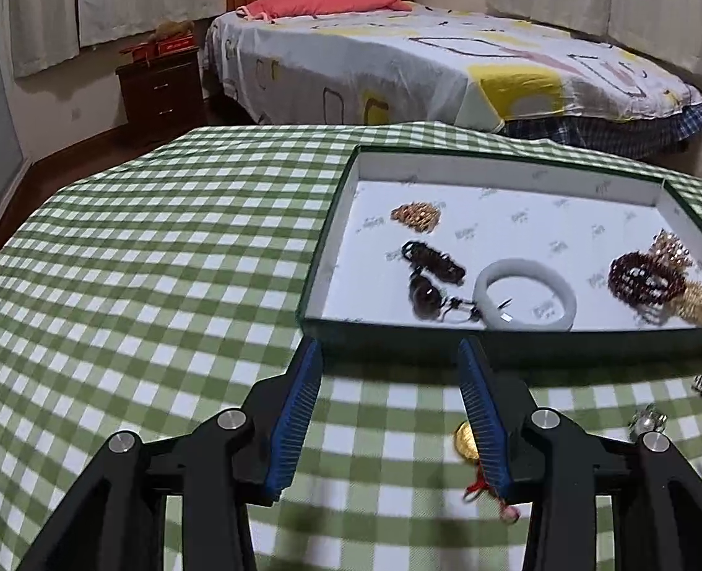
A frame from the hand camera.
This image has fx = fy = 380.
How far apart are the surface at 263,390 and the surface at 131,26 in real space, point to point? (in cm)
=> Best guess: 240.2 cm.
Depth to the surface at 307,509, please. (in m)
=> Depth: 0.149 m.
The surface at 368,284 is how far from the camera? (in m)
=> That's 0.251 m.
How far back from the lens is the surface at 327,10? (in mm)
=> Close to 1600 mm.
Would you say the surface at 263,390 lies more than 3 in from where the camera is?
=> Yes
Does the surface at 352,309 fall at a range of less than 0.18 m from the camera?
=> No
